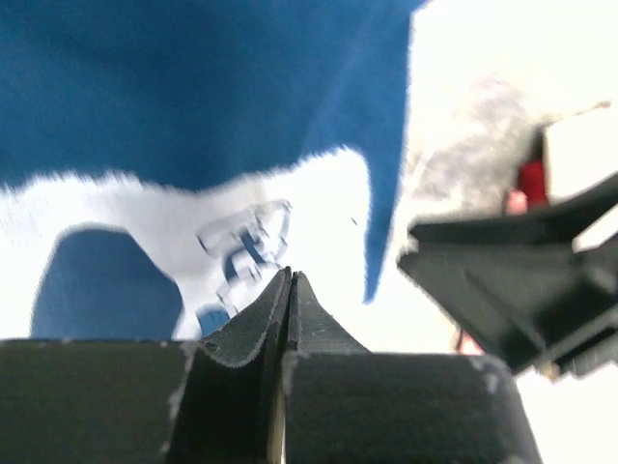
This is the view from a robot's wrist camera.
The nearer to the camera, of the point at (603,414) and the point at (375,54), is the point at (375,54).
The direct distance between the point at (326,68) and the point at (219,86) works out to 2 inches.
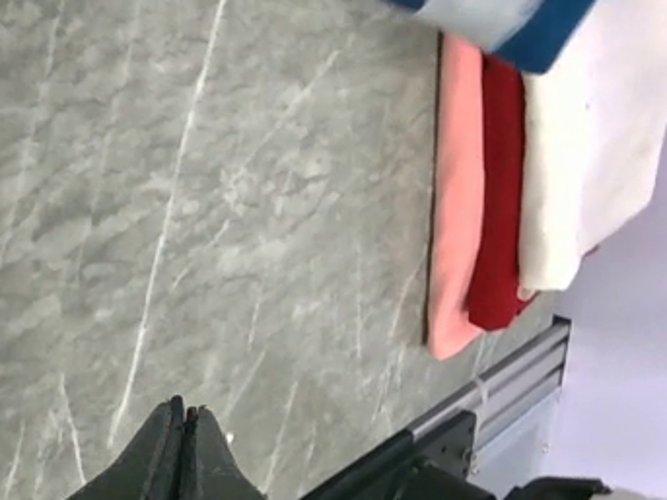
The nearer to the camera, of the point at (483,181) and the point at (232,8), is the point at (232,8).
The direct distance between the point at (271,148) and the point at (232,8) works out to 3 inches.
